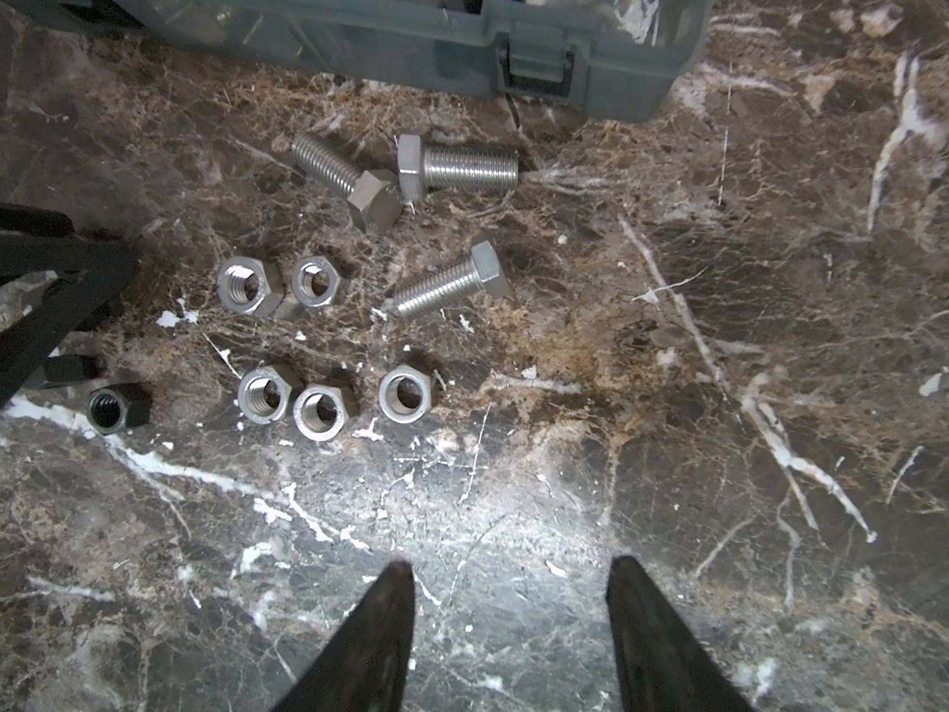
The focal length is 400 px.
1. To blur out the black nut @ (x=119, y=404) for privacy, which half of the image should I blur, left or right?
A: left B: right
A
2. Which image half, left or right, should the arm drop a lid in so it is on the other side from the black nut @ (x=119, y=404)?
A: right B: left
A
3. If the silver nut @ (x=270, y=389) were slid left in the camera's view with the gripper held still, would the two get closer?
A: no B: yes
A
